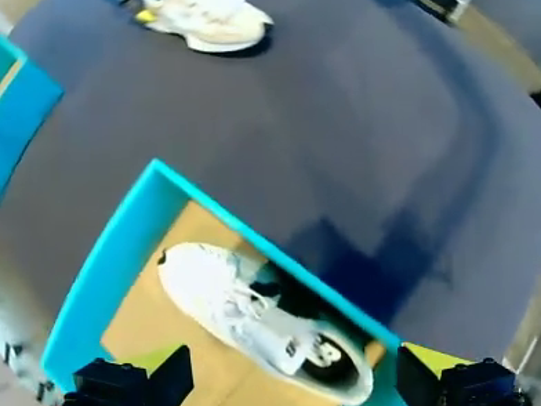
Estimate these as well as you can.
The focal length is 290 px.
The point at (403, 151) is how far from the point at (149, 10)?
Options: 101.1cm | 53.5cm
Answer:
53.5cm
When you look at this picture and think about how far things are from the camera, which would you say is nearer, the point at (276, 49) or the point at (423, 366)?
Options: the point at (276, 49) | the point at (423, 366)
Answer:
the point at (423, 366)
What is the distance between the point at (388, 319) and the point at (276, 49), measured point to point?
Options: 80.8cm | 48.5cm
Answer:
48.5cm
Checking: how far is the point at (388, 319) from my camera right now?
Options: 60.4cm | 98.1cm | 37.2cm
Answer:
37.2cm
